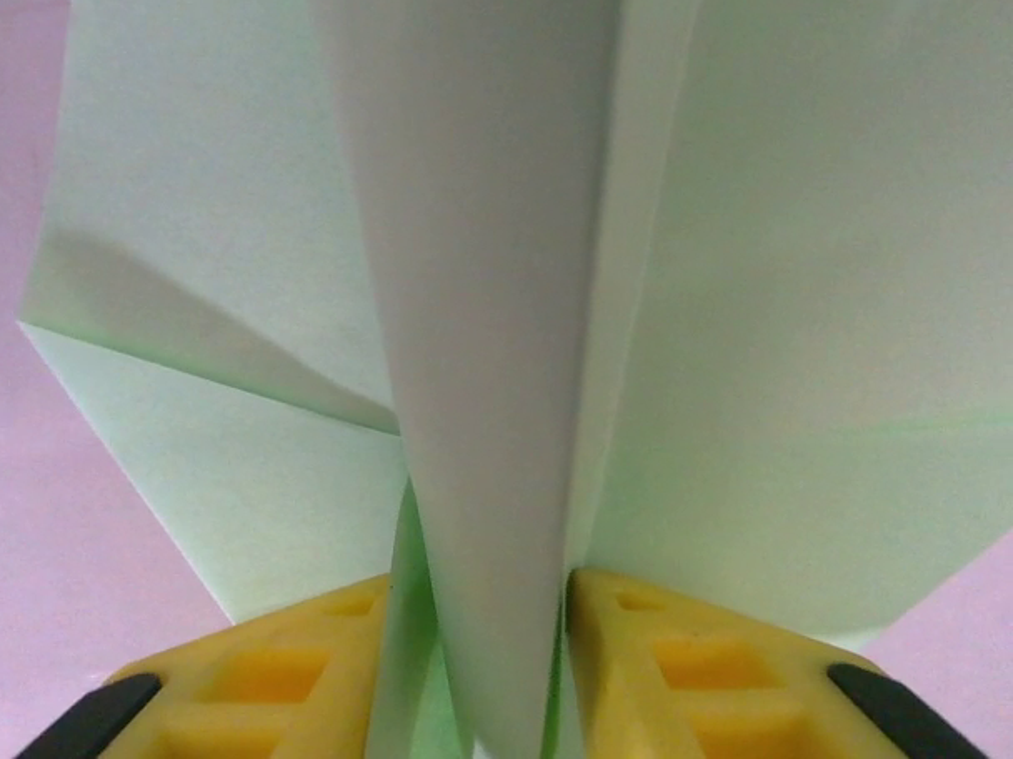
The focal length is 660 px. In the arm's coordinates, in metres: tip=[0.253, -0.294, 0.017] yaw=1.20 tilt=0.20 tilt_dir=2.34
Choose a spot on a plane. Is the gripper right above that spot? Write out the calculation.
Plane: at (497, 293)
Spot straight below the gripper: (491, 602)
Error right in the image ≈ 0.001 m
Error up in the image ≈ 0.045 m
Image right, in the arm's axes = (cos(yaw), sin(yaw)) = (cos(1.20), sin(1.20)) = (0.362, 0.932)
Image up, in the arm's axes = (-sin(yaw), cos(yaw)) = (-0.932, 0.362)
Move = error right * image right + error up * image up = 0.001 * (0.362, 0.932) + 0.045 * (-0.932, 0.362) = (-0.042, 0.017) m
Goal = tip + move = (0.253, -0.294) + (-0.042, 0.017) = (0.211, -0.277) m
Length of the move = sqrt((-0.042)^2 + 0.017^2) = 0.045 m
Lined up (within 0.02 m)? 0.045 >= 0.02, so no
